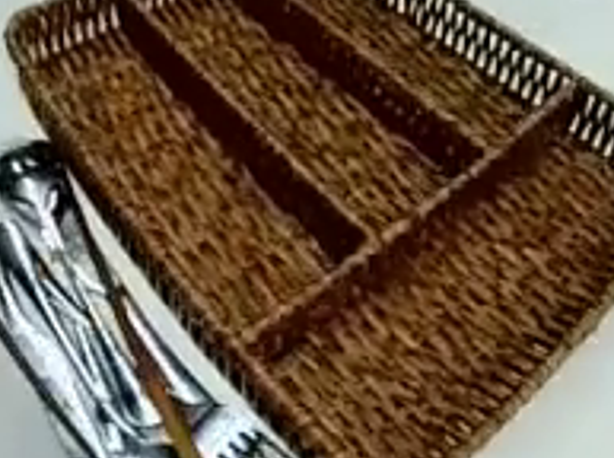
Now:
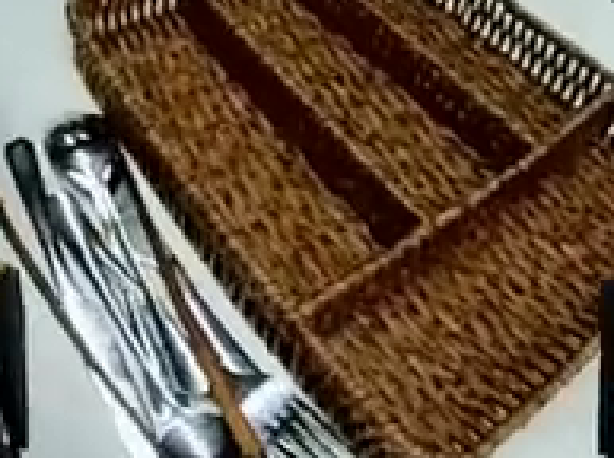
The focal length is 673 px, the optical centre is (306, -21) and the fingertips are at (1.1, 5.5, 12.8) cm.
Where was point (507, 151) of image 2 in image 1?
[460, 156]
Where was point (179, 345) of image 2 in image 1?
[127, 374]
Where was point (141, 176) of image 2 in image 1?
[87, 202]
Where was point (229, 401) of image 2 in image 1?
[179, 431]
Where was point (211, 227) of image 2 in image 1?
[152, 252]
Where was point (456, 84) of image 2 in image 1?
[404, 89]
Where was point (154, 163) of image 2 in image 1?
[96, 188]
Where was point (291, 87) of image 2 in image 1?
[231, 103]
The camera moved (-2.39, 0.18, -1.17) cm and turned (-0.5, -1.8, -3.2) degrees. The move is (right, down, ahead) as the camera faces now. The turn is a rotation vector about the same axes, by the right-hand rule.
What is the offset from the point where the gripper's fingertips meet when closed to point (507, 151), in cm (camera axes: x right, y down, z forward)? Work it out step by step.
Match in image 1: (460, 156)
Lens distortion: too large to triangulate
Depth: about 36.1 cm
Right of the camera: about 11.4 cm
Down from the camera: about 9.8 cm
Offset = (right, down, depth) - fingertips = (11.4, 9.8, 36.1) - (1.1, 5.5, 12.8) = (10.3, 4.3, 23.3) cm
Would the fingertips close on that exact spot? no
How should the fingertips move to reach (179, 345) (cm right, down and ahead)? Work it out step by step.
Match in image 1: (127, 374)
Lens distortion: too large to triangulate
Depth: about 28.3 cm
Right of the camera: about -6.1 cm
Down from the camera: about 17.5 cm
Offset = (right, down, depth) - fingertips = (-6.1, 17.5, 28.3) - (1.1, 5.5, 12.8) = (-7.2, 12.0, 15.5) cm
Would the fingertips close on that exact spot? no
